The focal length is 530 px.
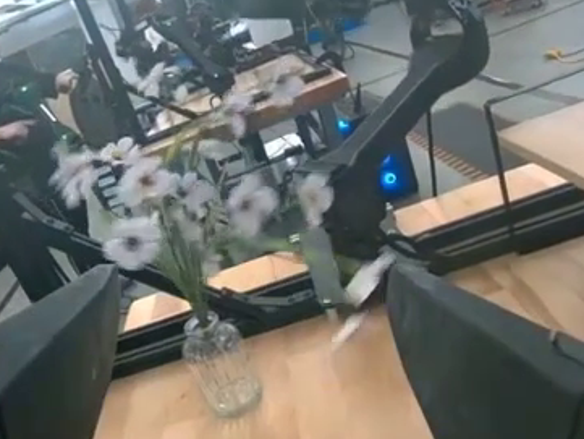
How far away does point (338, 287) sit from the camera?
0.622 meters

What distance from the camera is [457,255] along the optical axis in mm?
626

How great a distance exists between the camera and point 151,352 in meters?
0.645

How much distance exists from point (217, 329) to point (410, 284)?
1.466ft

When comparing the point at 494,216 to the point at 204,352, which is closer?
the point at 204,352

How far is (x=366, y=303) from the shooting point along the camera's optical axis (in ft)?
2.041

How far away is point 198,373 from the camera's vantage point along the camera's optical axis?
0.525m

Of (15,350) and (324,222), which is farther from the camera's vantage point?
(324,222)

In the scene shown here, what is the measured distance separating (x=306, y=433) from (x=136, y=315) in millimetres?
373

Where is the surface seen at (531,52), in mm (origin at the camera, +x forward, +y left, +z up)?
(3997, -1699, 1202)

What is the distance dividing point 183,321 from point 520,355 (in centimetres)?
63.7

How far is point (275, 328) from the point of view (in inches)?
25.07

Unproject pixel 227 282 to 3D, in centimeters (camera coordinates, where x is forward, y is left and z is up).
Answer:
(75.9, 9.6, -9.1)

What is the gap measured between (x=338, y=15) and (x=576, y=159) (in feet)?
0.759

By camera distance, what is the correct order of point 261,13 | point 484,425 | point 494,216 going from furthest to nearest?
point 494,216 > point 261,13 > point 484,425

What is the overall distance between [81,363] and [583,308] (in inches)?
21.02

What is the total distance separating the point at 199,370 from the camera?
52.3 centimetres

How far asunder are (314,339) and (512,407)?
1.732 ft

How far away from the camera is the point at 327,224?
0.586m

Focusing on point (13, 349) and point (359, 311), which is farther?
point (359, 311)

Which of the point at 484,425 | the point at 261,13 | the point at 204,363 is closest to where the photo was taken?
the point at 484,425

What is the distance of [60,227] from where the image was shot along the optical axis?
55.9 cm

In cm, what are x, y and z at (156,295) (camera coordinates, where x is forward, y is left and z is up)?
(80.2, 21.4, -11.9)
